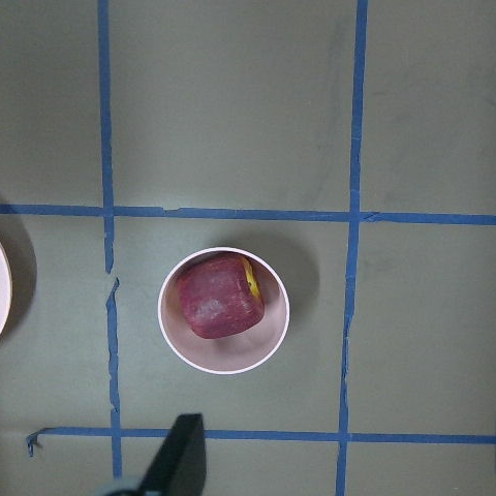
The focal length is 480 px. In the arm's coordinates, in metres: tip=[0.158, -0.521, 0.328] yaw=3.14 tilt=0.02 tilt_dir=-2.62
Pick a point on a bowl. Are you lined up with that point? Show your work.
Bowl: pixel (235, 353)
Where the gripper would land: (321, 275)
Error right in the picture ≈ -0.087 m
Error up in the picture ≈ -0.071 m
Picture right, in the arm's axes = (cos(yaw), sin(yaw)) = (cos(3.14), sin(3.14)) = (-1.000, 0.002)
Picture up, in the arm's axes = (-sin(yaw), cos(yaw)) = (-0.002, -1.000)
Move = error right * picture right + error up * picture up = -0.087 * (-1.000, 0.002) + (-0.071) * (-0.002, -1.000) = (0.087, 0.071) m
Target = tip + move = (0.158, -0.521) + (0.087, 0.071) = (0.245, -0.450) m
Distance to move = sqrt(0.087^2 + 0.071^2) = 0.112 m
Lined up (within 0.02 m)? 0.112 >= 0.02, so no
